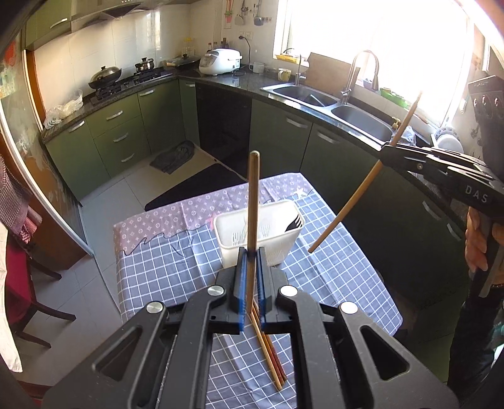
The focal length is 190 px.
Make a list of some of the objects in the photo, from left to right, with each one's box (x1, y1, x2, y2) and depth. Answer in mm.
- black gas stove: [91, 67, 174, 105], 1050 mm
- small cooking pot: [135, 57, 155, 73], 1194 mm
- white rice cooker: [199, 48, 242, 76], 1108 mm
- white plastic basket: [214, 200, 305, 268], 328 mm
- white mug: [249, 62, 265, 74], 1302 mm
- stainless steel sink: [262, 84, 338, 107], 988 mm
- wooden cutting board: [304, 53, 360, 98], 1015 mm
- stainless steel sink: [331, 105, 392, 142], 973 mm
- metal faucet: [341, 50, 379, 104], 917 mm

